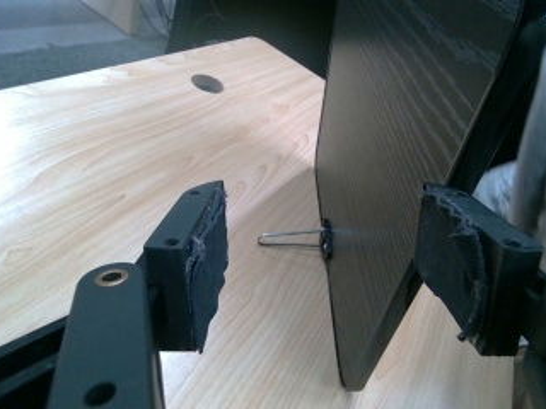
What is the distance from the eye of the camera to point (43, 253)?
11.41 inches

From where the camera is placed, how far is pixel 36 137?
368 millimetres

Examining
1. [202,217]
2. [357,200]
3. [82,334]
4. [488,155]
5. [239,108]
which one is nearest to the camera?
[82,334]

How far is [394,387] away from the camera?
1.030 feet

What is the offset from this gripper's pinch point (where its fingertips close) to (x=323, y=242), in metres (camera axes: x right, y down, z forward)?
(0.039, 0.038, 0.270)

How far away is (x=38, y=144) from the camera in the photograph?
0.363 m

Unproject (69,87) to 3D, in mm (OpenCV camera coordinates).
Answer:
(-236, -136, 435)

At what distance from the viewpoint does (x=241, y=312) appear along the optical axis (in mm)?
313

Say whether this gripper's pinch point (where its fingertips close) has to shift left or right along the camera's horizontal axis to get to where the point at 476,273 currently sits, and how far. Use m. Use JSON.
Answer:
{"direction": "right", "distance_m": 0.029}

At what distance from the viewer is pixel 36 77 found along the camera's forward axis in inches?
56.95

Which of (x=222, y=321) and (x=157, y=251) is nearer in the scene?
(x=157, y=251)

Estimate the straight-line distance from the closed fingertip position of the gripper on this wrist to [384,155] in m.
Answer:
0.131

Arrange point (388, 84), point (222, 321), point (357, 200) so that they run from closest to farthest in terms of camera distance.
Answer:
point (388, 84) < point (357, 200) < point (222, 321)

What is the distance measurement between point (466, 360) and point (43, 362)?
1.310 ft

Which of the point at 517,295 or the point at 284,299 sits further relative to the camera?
the point at 284,299

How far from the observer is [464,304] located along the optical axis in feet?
0.262

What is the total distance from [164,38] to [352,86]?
1976 mm

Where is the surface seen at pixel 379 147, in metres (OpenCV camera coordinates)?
(0.069, -0.037, 0.237)

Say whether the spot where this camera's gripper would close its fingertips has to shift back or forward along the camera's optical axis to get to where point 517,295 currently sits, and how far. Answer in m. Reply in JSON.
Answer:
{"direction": "back", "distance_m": 0.040}

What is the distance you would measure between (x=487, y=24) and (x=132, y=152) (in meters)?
0.354

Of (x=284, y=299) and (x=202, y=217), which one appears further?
(x=284, y=299)

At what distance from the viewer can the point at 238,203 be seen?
0.401 meters

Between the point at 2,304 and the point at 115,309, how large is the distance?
0.836 ft

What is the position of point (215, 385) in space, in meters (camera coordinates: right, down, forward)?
(-0.041, 0.130, 0.266)

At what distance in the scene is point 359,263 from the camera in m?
0.263

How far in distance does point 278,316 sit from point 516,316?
0.872ft

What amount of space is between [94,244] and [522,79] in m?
0.308
